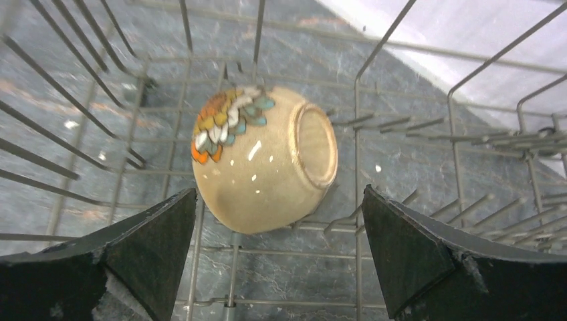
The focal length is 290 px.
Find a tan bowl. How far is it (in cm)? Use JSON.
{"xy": [265, 144], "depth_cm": 17.2}
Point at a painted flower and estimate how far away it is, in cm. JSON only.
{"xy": [233, 110], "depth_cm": 18.1}
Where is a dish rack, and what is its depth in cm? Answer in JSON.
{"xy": [77, 140], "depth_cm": 27.0}
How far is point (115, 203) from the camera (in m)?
0.268
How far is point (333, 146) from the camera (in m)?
0.212
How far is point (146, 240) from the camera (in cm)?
9.4
